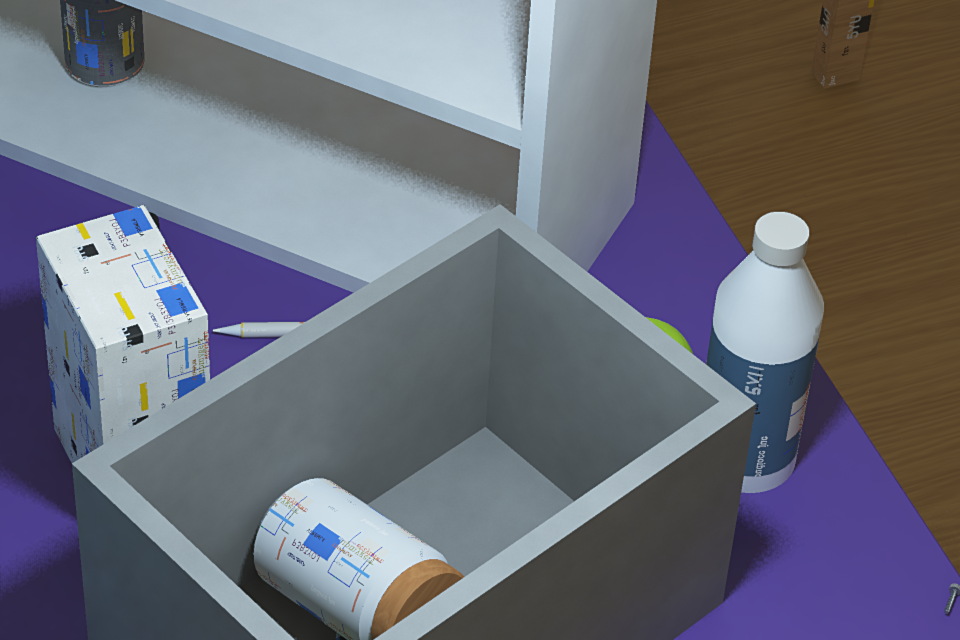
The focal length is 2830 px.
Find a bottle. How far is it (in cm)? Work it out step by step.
Pixel: (770, 343)
Edge pixels: (709, 342), (814, 361)
Span in the image = √((814 − 709)² + (361 − 342)²) = 107 px
Real span ≈ 6.0 cm
Distance from the camera = focal length × real span ÷ span in the image = 2830 × 6.0 ÷ 107 = 158.7 cm
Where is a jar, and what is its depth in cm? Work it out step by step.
Pixel: (346, 560)
Edge pixels: (315, 615), (384, 516)
Span in the image = √((384 − 315)² + (615 − 516)²) = 121 px
Real span ≈ 6.6 cm
Distance from the camera = focal length × real span ÷ span in the image = 2830 × 6.6 ÷ 121 = 154.4 cm
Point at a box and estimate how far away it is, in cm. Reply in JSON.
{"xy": [116, 327], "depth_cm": 152.9}
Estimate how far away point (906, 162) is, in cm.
308.4
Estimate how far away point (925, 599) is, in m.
1.631
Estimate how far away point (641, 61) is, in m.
1.746
